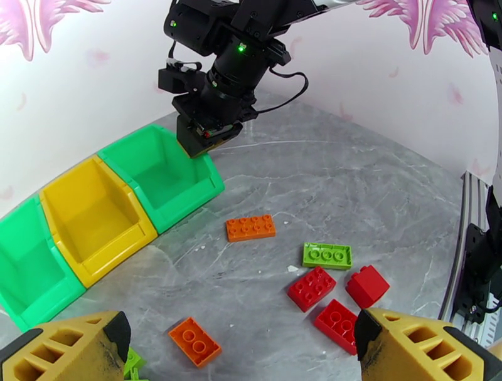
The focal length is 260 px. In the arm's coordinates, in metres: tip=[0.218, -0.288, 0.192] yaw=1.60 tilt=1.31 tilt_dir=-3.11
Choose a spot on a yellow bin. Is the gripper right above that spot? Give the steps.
Yellow bin: at (100, 225)
Spot straight below the gripper: below the image
Offset right in the image ≈ -0.228 m
Offset up in the image ≈ 0.208 m
Image right, in the arm's axes = (cos(yaw), sin(yaw)) = (cos(1.60), sin(1.60)) = (-0.029, 1.000)
Image up, in the arm's axes = (-sin(yaw), cos(yaw)) = (-1.000, -0.029)
Move = offset right × image right + offset up × image up = -0.228 × (-0.029, 1.000) + 0.208 × (-1.000, -0.029) = (-0.201, -0.234) m
Goal = tip + move = (0.218, -0.288) + (-0.201, -0.234) = (0.017, -0.522) m
Length of the move = √((-0.201)² + (-0.234)²) = 0.308 m
Lined up (within 0.02 m)? 0.308 ≥ 0.02, so no
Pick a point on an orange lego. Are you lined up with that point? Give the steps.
Orange lego: at (189, 336)
Spot straight below the gripper: below the image
Offset right in the image ≈ -0.060 m
Offset up in the image ≈ 0.046 m
Image right, in the arm's axes = (cos(yaw), sin(yaw)) = (cos(1.60), sin(1.60)) = (-0.029, 1.000)
Image up, in the arm's axes = (-sin(yaw), cos(yaw)) = (-1.000, -0.029)
Move = offset right × image right + offset up × image up = -0.060 × (-0.029, 1.000) + 0.046 × (-1.000, -0.029) = (-0.044, -0.061) m
Goal = tip + move = (0.218, -0.288) + (-0.044, -0.061) = (0.174, -0.349) m
Length of the move = √((-0.044)² + (-0.061)²) = 0.075 m
Lined up (within 0.02 m)? 0.075 ≥ 0.02, so no
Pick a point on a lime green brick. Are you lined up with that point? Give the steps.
Lime green brick: at (326, 255)
Spot straight below the gripper: below the image
Offset right in the image ≈ 0.103 m
Offset up in the image ≈ 0.151 m
Image right, in the arm's axes = (cos(yaw), sin(yaw)) = (cos(1.60), sin(1.60)) = (-0.029, 1.000)
Image up, in the arm's axes = (-sin(yaw), cos(yaw)) = (-1.000, -0.029)
Move = offset right × image right + offset up × image up = 0.103 × (-0.029, 1.000) + 0.151 × (-1.000, -0.029) = (-0.154, 0.099) m
Goal = tip + move = (0.218, -0.288) + (-0.154, 0.099) = (0.064, -0.189) m
Length of the move = √((-0.154)² + 0.099²) = 0.183 m
Lined up (within 0.02 m)? 0.183 ≥ 0.02, so no
